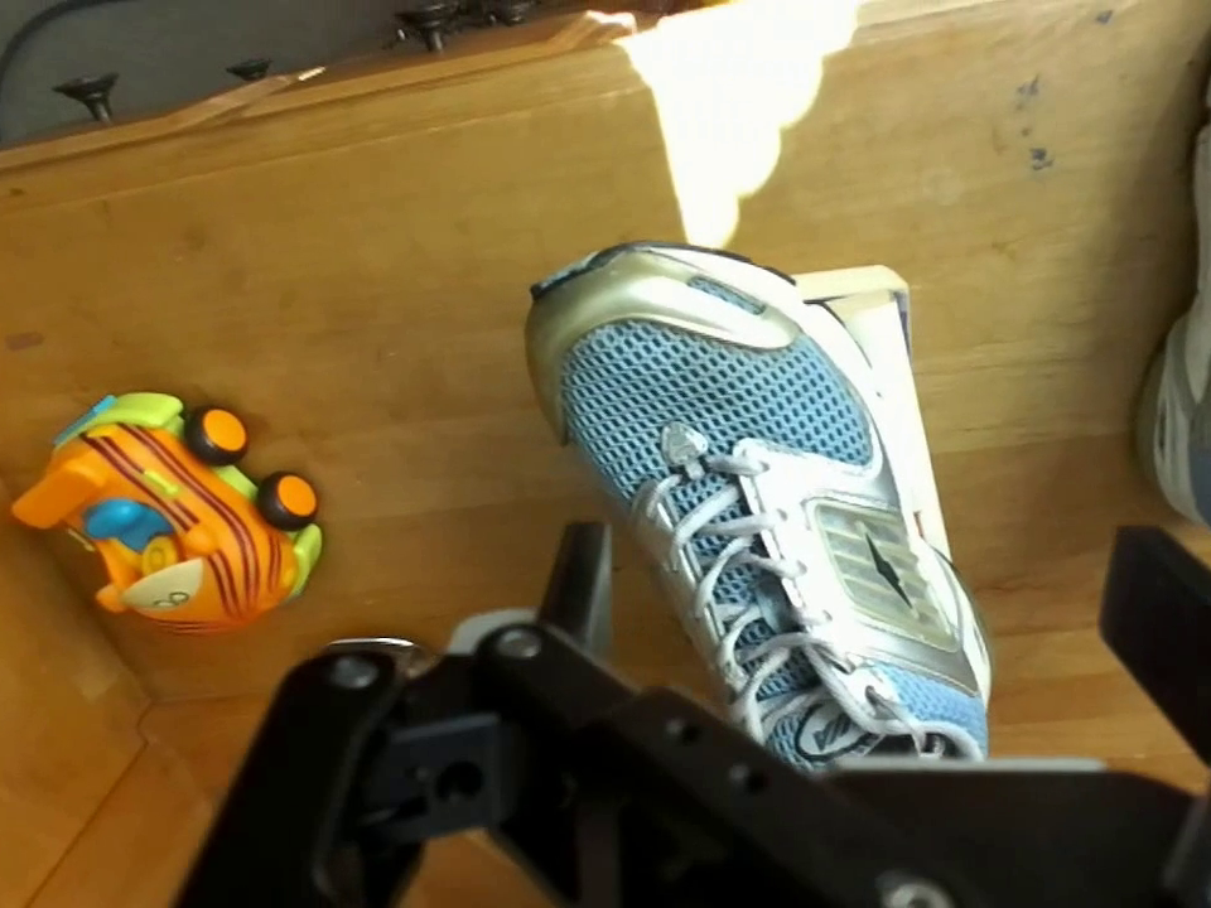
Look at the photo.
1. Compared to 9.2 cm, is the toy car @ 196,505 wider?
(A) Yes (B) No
(A)
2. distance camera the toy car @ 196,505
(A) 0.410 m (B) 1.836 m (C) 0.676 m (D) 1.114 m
(A)
